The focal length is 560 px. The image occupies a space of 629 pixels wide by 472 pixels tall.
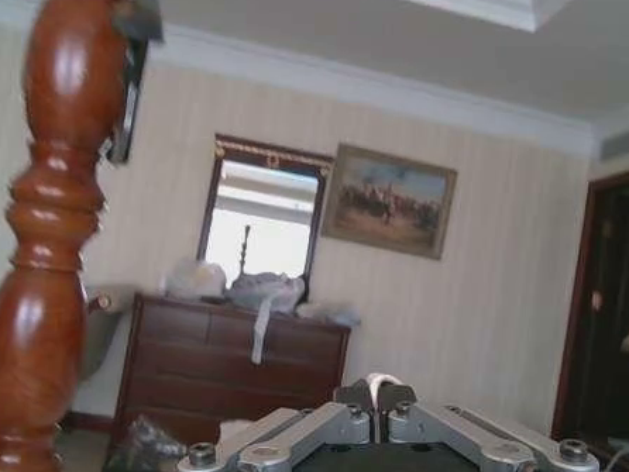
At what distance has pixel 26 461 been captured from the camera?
1.478 feet

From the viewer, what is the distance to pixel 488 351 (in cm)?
364.8

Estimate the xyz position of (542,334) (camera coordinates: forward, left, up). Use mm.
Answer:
(3698, -1561, -677)

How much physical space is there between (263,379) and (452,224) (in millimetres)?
1636

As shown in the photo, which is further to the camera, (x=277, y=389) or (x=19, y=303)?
(x=277, y=389)

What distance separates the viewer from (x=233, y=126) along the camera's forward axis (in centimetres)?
358.4

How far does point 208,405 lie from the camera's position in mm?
2934

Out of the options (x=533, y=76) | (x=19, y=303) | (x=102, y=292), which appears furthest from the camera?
(x=533, y=76)

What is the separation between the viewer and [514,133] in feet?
12.48

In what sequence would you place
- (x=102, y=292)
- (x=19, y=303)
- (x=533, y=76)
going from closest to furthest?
(x=19, y=303)
(x=102, y=292)
(x=533, y=76)

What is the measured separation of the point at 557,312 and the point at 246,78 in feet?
8.54

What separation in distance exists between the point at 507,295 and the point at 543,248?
42.0 cm

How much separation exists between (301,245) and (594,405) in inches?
85.81

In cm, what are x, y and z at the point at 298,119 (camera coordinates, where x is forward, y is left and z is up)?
(363.7, 9.9, 74.9)

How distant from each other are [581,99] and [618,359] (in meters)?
1.70

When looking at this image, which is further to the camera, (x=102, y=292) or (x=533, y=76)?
(x=533, y=76)

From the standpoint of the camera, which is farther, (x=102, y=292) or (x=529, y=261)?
(x=529, y=261)

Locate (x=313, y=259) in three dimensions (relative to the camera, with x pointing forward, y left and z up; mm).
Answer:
(3548, 0, -157)

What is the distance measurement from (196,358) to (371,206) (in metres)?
1.47

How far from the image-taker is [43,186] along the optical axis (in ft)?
1.48

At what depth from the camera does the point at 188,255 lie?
11.422ft

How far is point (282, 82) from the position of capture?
3.64 meters

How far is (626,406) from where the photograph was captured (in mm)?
3440
